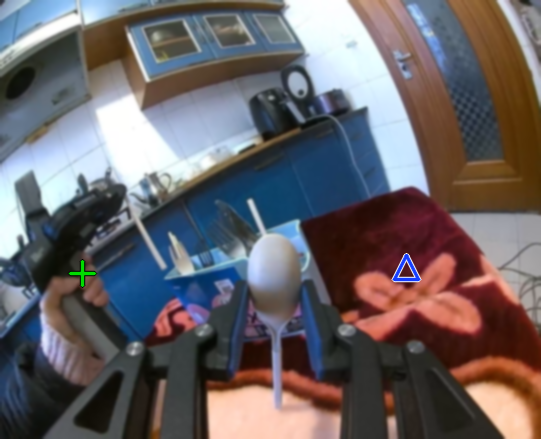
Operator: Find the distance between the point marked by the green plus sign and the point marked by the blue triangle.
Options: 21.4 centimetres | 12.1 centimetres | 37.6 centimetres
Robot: 37.6 centimetres
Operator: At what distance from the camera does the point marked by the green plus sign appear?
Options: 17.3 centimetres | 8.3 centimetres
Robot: 17.3 centimetres
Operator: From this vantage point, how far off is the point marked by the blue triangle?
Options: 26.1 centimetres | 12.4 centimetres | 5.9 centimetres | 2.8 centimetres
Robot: 26.1 centimetres
